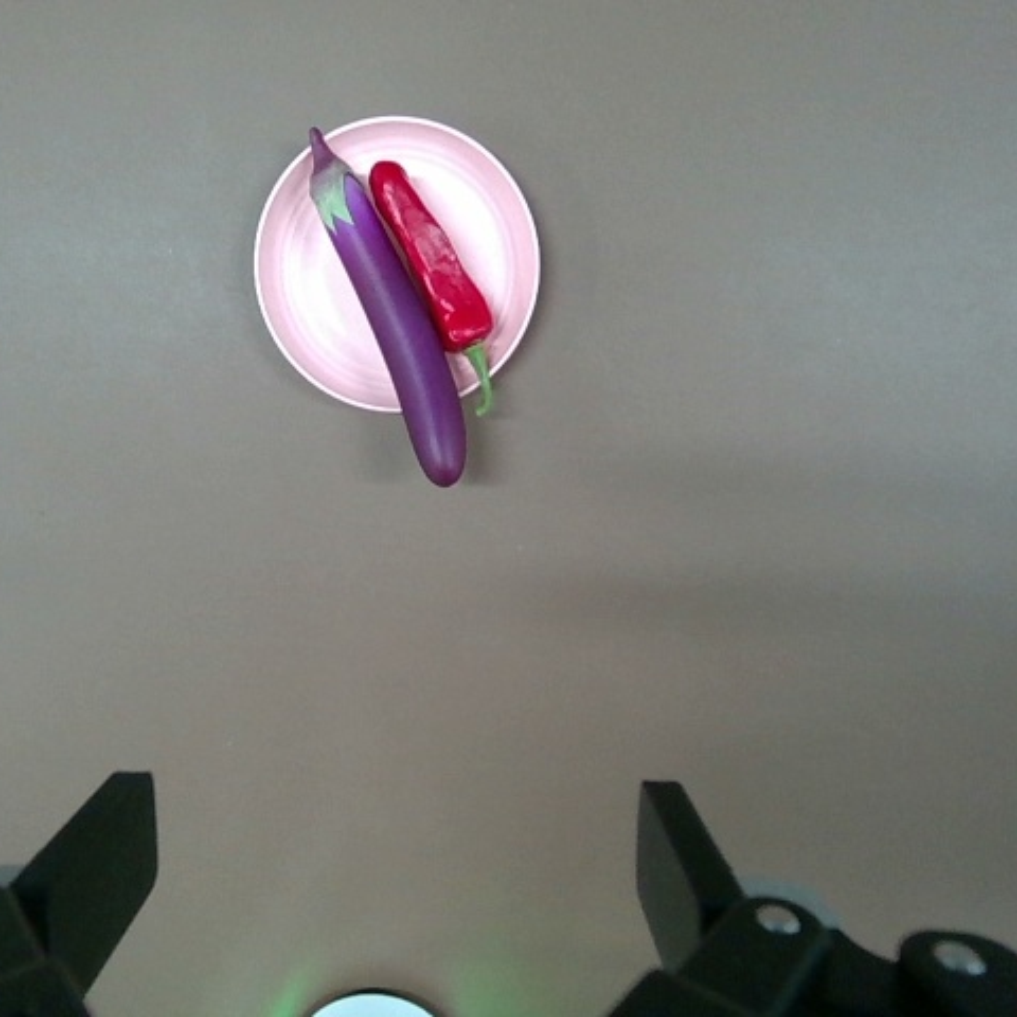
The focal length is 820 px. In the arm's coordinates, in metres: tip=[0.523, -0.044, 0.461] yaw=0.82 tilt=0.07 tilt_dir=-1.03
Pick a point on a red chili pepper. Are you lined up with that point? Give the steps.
Red chili pepper: pixel (458, 308)
Where the gripper would land: (448, 505)
Gap right in the picture ≈ 0.011 m
Gap up in the picture ≈ 0.141 m
Picture right, in the arm's axes = (cos(yaw), sin(yaw)) = (cos(0.82), sin(0.82)) = (0.682, 0.731)
Picture up, in the arm's axes = (-sin(yaw), cos(yaw)) = (-0.731, 0.682)
Move = gap right × picture right + gap up × picture up = 0.011 × (0.682, 0.731) + 0.141 × (-0.731, 0.682) = (-0.096, 0.104) m
New position = tip + move = (0.523, -0.044) + (-0.096, 0.104) = (0.427, 0.060) m
Length of the move = √((-0.096)² + 0.104²) = 0.142 m
Lined up (within 0.02 m)? 0.142 ≥ 0.02, so no
